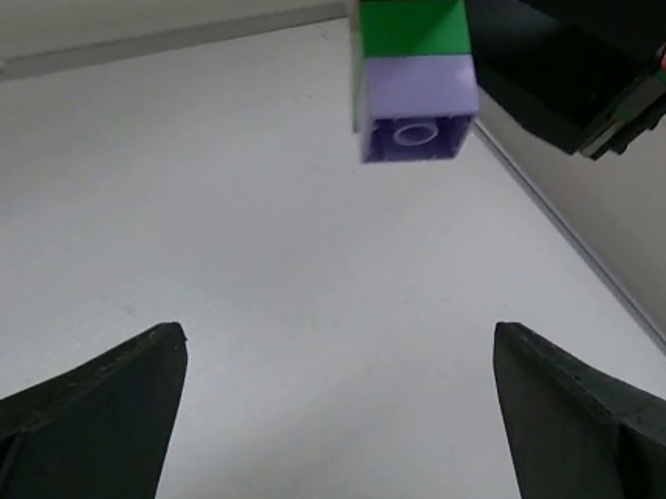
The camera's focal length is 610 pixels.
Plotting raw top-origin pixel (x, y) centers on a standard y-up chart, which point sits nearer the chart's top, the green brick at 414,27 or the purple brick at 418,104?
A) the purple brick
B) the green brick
A
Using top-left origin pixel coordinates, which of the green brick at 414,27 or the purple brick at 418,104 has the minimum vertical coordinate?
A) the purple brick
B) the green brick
B
